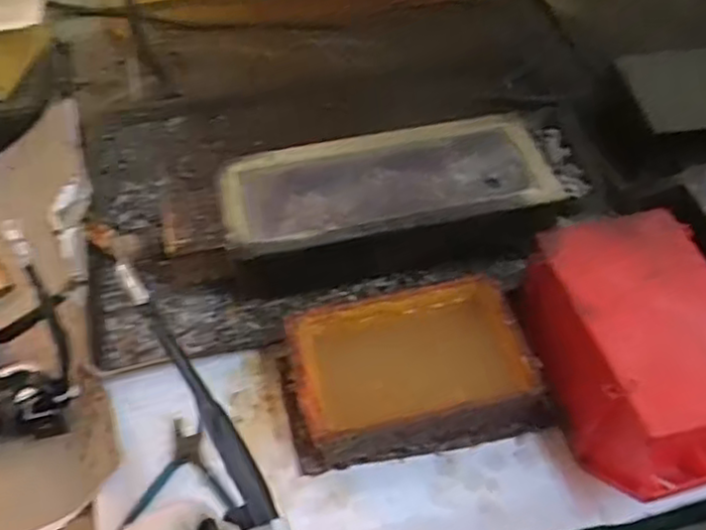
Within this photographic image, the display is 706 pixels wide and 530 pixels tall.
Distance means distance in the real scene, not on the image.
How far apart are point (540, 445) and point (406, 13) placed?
0.67 metres

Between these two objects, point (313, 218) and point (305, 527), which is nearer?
point (305, 527)

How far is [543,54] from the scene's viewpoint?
94.0 cm

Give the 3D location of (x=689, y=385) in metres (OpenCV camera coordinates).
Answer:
(0.270, 0.097, 0.546)

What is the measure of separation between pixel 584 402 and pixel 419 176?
262mm

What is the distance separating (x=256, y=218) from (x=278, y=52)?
17.19 inches

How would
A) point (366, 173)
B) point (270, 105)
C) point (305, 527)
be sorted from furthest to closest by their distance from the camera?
point (270, 105) > point (366, 173) > point (305, 527)

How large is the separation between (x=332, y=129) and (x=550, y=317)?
44.1 cm

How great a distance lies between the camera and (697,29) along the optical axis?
118.0 cm

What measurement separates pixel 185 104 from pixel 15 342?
15.84 inches

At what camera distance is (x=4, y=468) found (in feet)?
2.08

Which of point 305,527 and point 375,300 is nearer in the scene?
point 305,527

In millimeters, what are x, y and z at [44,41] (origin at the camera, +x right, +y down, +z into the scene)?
(-422, -305, 929)

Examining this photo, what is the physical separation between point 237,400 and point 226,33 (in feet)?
2.13

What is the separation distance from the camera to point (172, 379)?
64.7 centimetres

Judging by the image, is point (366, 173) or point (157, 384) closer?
point (157, 384)

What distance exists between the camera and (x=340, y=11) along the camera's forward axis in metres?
1.08

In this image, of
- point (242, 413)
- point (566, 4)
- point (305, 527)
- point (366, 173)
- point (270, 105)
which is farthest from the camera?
point (566, 4)

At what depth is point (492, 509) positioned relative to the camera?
57.7 centimetres

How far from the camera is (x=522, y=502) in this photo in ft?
1.92

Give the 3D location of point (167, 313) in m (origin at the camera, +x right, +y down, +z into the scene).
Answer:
(-0.193, 0.050, 0.705)

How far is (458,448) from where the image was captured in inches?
24.30

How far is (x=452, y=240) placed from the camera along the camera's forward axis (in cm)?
73.5
